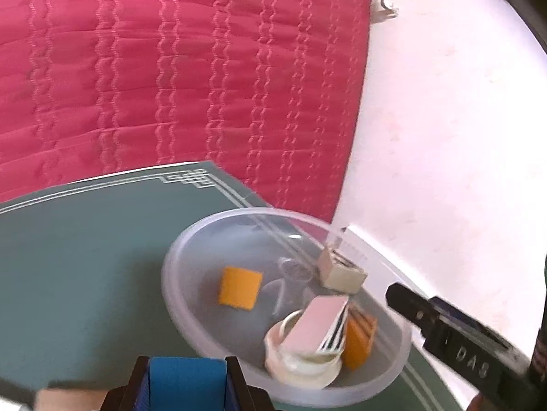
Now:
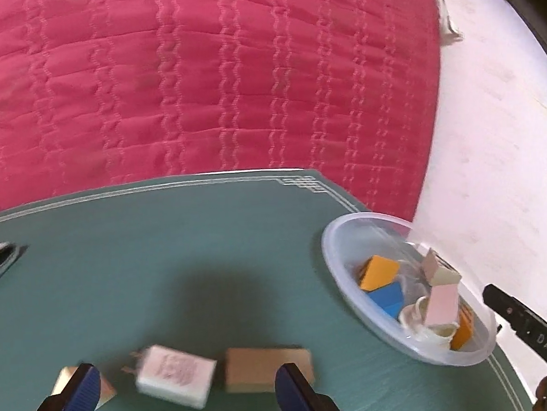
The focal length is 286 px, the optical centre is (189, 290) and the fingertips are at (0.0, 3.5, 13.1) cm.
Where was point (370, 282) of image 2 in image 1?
[229, 297]
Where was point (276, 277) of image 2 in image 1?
[128, 296]
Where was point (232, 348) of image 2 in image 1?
[43, 390]
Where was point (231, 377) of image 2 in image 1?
out of view
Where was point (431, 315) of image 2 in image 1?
[296, 342]
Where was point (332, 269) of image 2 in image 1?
[170, 289]
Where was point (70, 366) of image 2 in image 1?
out of view
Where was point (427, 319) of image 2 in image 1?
[289, 347]
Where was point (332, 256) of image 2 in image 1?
[174, 271]
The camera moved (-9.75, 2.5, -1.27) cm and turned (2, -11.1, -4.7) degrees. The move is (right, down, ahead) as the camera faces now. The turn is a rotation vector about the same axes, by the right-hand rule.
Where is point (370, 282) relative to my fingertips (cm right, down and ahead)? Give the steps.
In image 1: (229, 297)
Lens distortion: too large to triangulate
Depth by eye ≈ 23.7 cm
Right of the camera ≈ 17.5 cm
Down from the camera ≈ -0.7 cm
From the fingertips = (right, down, depth) - fingertips = (17.5, -0.7, 23.7) - (0.0, 3.5, 13.1) = (17.5, -4.2, 10.6) cm
If I closed now, would that point be between the fingertips? no
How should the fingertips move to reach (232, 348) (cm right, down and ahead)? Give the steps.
In image 1: (43, 390)
Lens distortion: too large to triangulate
Depth by eye ≈ 19.0 cm
Right of the camera = (x - centre x) × depth / focal length = (232 - 189) × 19.0 / 286 = 2.9 cm
Down from the camera = (y - centre y) × depth / focal length = (348 - 290) × 19.0 / 286 = 3.9 cm
From the fingertips = (right, down, depth) - fingertips = (2.9, 3.9, 19.0) - (0.0, 3.5, 13.1) = (2.9, 0.4, 5.9) cm
If I closed now, would that point be between the fingertips? no
